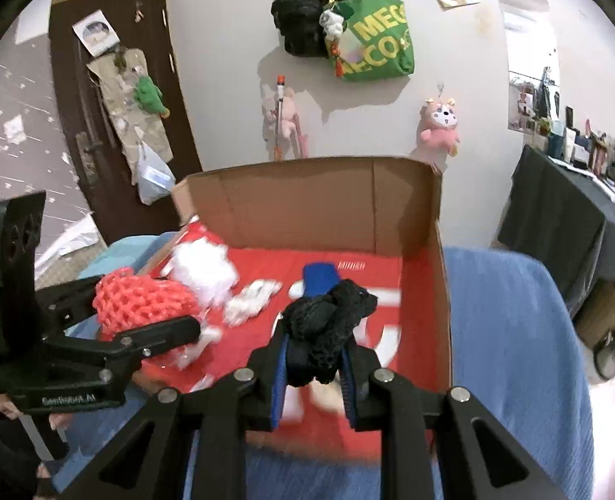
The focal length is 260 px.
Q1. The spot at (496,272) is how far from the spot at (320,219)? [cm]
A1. That's roughly 26.1 cm.

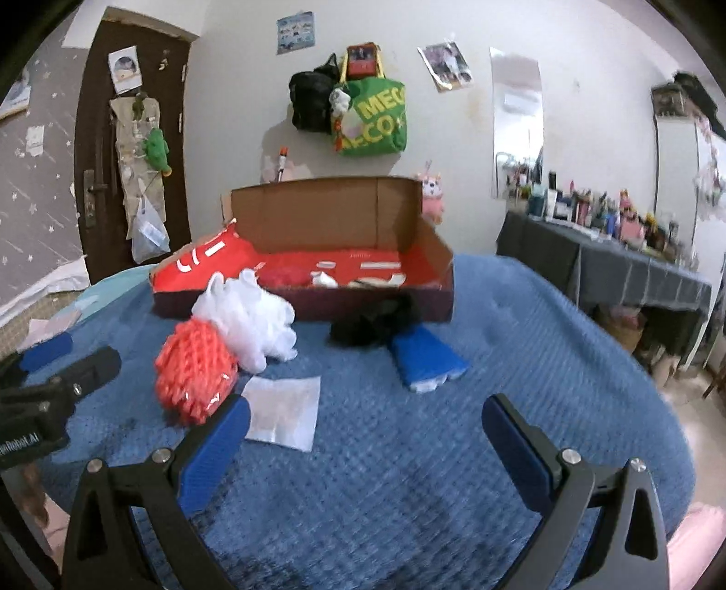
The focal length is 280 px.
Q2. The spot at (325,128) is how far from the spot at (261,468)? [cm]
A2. That's roughly 133.8 cm.

